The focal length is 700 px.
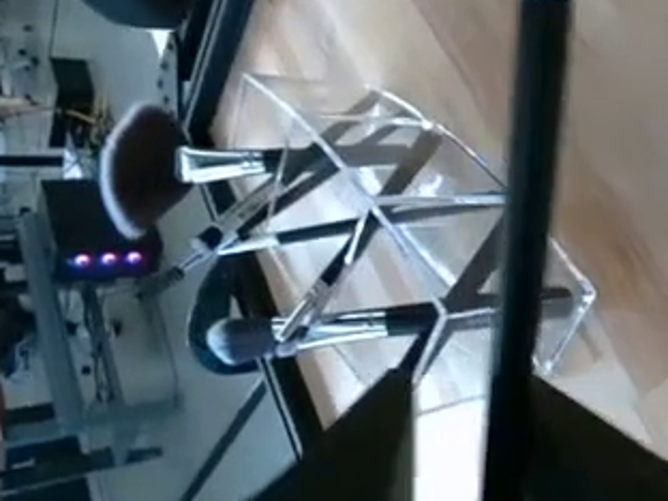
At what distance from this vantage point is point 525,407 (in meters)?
0.09

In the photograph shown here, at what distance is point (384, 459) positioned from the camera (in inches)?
2.84

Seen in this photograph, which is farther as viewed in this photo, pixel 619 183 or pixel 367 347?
pixel 367 347

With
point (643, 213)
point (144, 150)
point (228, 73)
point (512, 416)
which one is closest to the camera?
point (512, 416)

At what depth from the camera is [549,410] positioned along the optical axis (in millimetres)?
86

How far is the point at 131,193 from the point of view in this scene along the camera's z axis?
0.35 m

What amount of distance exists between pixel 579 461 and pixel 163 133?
337 millimetres

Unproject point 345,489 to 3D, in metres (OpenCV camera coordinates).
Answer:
(0.001, 0.023, 0.066)

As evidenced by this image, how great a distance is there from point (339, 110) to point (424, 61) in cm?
8.9

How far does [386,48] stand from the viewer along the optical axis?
38.2 centimetres

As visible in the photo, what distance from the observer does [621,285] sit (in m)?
0.25

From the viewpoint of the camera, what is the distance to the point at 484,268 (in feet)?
0.89

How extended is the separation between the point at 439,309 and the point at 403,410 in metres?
0.17

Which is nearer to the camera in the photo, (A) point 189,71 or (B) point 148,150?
(B) point 148,150

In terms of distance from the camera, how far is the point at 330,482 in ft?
0.22

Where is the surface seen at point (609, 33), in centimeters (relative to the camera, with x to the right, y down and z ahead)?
(10.3, -8.1, 25.3)

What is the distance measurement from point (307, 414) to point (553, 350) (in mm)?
227
